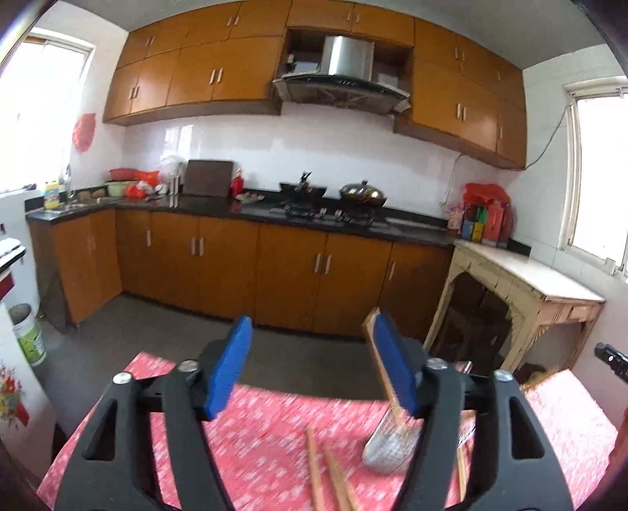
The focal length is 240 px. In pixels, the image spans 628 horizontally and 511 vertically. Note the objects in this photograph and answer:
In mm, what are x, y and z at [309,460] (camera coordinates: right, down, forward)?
(-5, 294, 255)

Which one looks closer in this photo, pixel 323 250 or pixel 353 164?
pixel 323 250

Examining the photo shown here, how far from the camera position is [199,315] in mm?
1519

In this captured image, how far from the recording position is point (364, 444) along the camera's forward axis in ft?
0.94

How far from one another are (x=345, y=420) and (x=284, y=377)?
35.72 inches

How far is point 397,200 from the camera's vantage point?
1788mm

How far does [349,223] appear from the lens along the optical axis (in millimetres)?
1393

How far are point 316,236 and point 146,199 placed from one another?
1.32 metres

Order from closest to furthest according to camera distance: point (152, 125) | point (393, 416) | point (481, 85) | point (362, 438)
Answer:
1. point (393, 416)
2. point (362, 438)
3. point (481, 85)
4. point (152, 125)

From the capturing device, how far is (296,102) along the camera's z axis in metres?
1.57

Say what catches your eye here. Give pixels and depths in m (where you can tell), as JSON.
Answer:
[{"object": "red flowered cloth", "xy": [267, 432], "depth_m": 0.294}, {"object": "wooden-handled mesh strainer", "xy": [387, 446]}]

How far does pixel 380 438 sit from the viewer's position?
245 millimetres

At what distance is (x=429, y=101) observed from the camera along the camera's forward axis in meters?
1.22

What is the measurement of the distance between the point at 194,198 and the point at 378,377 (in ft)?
5.64

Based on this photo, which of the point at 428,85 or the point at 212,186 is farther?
the point at 212,186

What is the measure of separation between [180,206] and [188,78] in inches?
37.74

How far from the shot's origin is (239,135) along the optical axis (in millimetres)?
1672

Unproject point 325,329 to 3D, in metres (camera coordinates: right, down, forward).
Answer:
(0.077, 0.475, 1.502)
